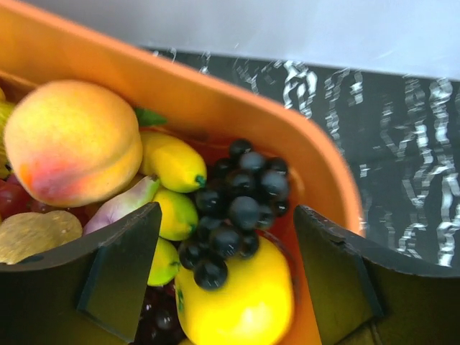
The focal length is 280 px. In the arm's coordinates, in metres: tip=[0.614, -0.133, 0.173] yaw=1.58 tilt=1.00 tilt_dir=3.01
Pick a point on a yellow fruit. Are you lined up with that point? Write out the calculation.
Yellow fruit: pixel (237, 302)
Going straight down, the gripper lands at: (227, 211)
Gap right in the picture: about 0.009 m
Gap up in the picture: about -0.050 m
Picture right, in the arm's axes = (cos(yaw), sin(yaw)) = (cos(1.58), sin(1.58)) = (-0.009, 1.000)
Picture up, in the arm's axes = (-sin(yaw), cos(yaw)) = (-1.000, -0.009)
Move = gap right * picture right + gap up * picture up = 0.009 * (-0.009, 1.000) + (-0.050) * (-1.000, -0.009) = (0.050, 0.009) m
New position = tip + move = (0.614, -0.133) + (0.050, 0.009) = (0.664, -0.124) m
Length of the move = sqrt(0.050^2 + 0.009^2) = 0.051 m
Lined up (within 0.02 m)? 0.051 >= 0.02, so no
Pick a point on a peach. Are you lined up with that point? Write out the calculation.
Peach: pixel (72, 140)
Going straight down, the gripper lands at: (227, 211)
Gap right in the picture: about -0.083 m
Gap up in the picture: about 0.037 m
Picture right, in the arm's axes = (cos(yaw), sin(yaw)) = (cos(1.58), sin(1.58)) = (-0.009, 1.000)
Picture up, in the arm's axes = (-sin(yaw), cos(yaw)) = (-1.000, -0.009)
Move = gap right * picture right + gap up * picture up = -0.083 * (-0.009, 1.000) + 0.037 * (-1.000, -0.009) = (-0.036, -0.083) m
New position = tip + move = (0.614, -0.133) + (-0.036, -0.083) = (0.578, -0.216) m
Length of the move = sqrt((-0.036)^2 + (-0.083)^2) = 0.090 m
Lined up (within 0.02 m)? 0.090 >= 0.02, so no
